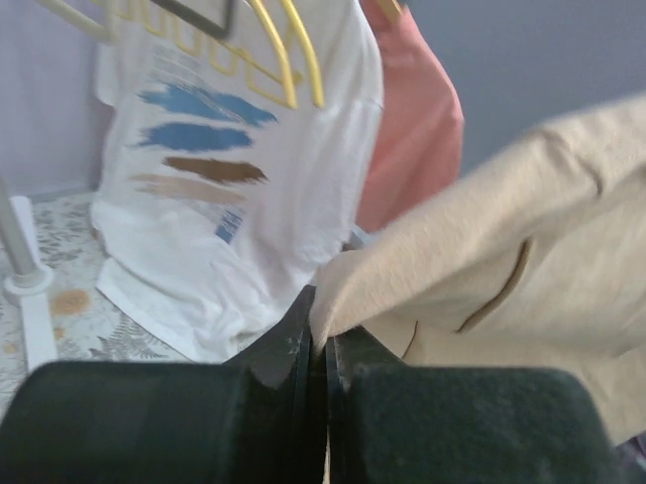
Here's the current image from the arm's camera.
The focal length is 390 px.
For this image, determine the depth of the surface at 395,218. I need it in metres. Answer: The camera is 0.638 m from the surface at 395,218.
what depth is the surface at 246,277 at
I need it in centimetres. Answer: Somewhere near 61.3 cm.
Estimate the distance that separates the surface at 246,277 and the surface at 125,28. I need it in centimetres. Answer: The distance is about 37.9 cm.
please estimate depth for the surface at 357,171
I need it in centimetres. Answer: Estimated at 46.7 cm.
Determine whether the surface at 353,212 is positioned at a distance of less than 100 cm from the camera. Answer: Yep.
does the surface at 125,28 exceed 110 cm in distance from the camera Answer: Nope.
